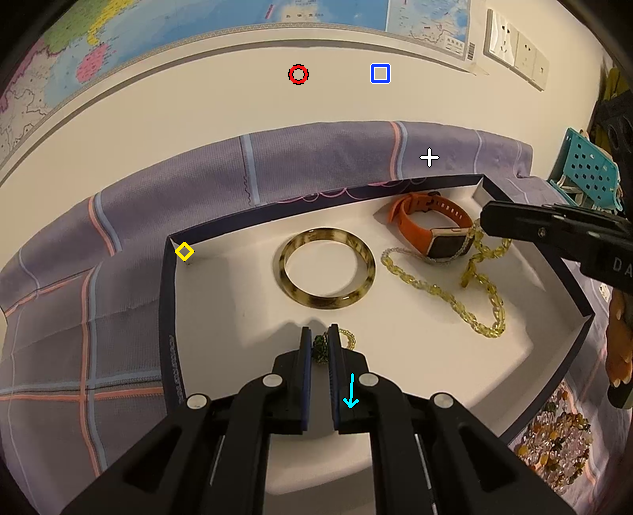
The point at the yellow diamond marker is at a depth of 15.1cm.
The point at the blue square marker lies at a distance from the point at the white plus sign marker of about 12.7cm.
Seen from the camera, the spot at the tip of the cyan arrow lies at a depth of 7.0cm.
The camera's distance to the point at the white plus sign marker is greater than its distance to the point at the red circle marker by 9.5cm.
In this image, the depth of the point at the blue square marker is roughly 18.9cm.
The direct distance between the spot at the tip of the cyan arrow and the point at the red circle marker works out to 25.4cm.
